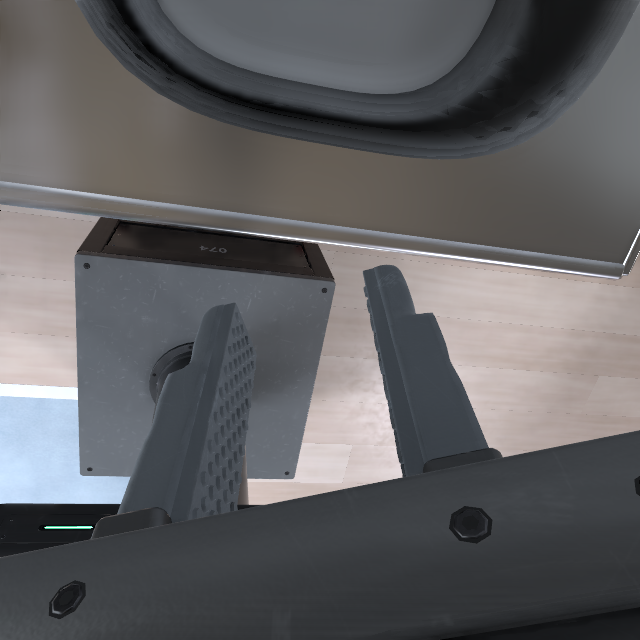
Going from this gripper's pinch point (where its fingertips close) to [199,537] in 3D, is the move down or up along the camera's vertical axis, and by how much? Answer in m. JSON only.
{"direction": "down", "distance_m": 0.030}

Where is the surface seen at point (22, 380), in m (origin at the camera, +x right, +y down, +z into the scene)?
(-0.743, 0.151, 1.301)

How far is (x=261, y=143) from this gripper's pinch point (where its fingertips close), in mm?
198

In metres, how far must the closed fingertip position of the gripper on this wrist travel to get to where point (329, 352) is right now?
1.261

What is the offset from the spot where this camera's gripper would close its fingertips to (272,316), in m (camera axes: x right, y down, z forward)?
(-0.087, -0.005, 0.841)

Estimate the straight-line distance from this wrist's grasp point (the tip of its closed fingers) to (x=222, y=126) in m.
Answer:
0.201

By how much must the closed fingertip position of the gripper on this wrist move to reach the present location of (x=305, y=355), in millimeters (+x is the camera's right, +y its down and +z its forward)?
(-25, 73, 894)

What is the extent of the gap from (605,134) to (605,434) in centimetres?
166.7

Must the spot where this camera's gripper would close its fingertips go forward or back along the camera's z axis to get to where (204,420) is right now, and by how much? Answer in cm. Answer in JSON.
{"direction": "back", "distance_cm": 4.5}

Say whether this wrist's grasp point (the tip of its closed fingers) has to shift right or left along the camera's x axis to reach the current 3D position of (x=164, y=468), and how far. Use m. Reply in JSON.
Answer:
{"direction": "left", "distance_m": 0.026}

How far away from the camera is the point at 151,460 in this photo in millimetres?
102

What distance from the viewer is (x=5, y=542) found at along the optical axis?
20.00 inches

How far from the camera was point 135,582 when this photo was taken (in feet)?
0.212

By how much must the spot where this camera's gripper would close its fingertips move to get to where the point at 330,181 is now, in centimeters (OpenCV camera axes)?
(1.1, -8.8, 18.2)

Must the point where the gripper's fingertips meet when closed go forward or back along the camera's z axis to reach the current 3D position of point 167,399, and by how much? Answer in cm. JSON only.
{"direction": "back", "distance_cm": 3.7}

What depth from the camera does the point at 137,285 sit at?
0.922 meters

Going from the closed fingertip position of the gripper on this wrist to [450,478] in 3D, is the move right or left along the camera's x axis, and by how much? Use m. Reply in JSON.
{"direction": "right", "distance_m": 0.020}

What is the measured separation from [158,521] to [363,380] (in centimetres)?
140.5

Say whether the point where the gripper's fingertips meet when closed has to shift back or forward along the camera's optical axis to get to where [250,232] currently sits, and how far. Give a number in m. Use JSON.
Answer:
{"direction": "forward", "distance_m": 0.188}

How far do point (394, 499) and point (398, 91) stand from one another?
45.5 centimetres
